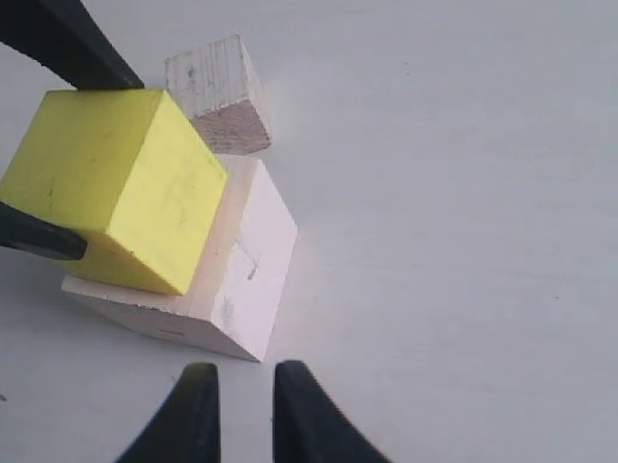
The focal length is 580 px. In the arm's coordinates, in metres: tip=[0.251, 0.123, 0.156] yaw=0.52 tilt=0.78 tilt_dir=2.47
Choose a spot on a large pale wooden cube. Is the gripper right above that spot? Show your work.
Large pale wooden cube: pixel (225, 313)
Where the gripper would land: (364, 441)
Offset right in the picture: about -0.049 m
Offset up in the picture: about 0.051 m
Picture right, in the arm's axes = (cos(yaw), sin(yaw)) = (cos(0.52), sin(0.52)) = (0.868, 0.497)
Picture up, in the arm's axes = (-sin(yaw), cos(yaw)) = (-0.497, 0.868)
Move = offset right * picture right + offset up * picture up = -0.049 * (0.868, 0.497) + 0.051 * (-0.497, 0.868) = (-0.068, 0.020) m
Target = tip + move = (0.251, 0.123) + (-0.068, 0.020) = (0.183, 0.143) m
Length of the move = sqrt((-0.068)^2 + 0.020^2) = 0.071 m
Lined up (within 0.02 m)? 0.071 >= 0.02, so no
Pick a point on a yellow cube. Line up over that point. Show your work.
Yellow cube: pixel (113, 166)
Where the gripper would land: (364, 441)
Offset right in the picture: about -0.063 m
Offset up in the picture: about 0.087 m
Picture right, in the arm's axes = (cos(yaw), sin(yaw)) = (cos(0.52), sin(0.52)) = (0.868, 0.497)
Picture up, in the arm's axes = (-sin(yaw), cos(yaw)) = (-0.497, 0.868)
Move = offset right * picture right + offset up * picture up = -0.063 * (0.868, 0.497) + 0.087 * (-0.497, 0.868) = (-0.098, 0.044) m
Target = tip + move = (0.251, 0.123) + (-0.098, 0.044) = (0.153, 0.167) m
Length of the move = sqrt((-0.098)^2 + 0.044^2) = 0.107 m
Lined up to begin with (within 0.02 m)? 0.107 >= 0.02, so no
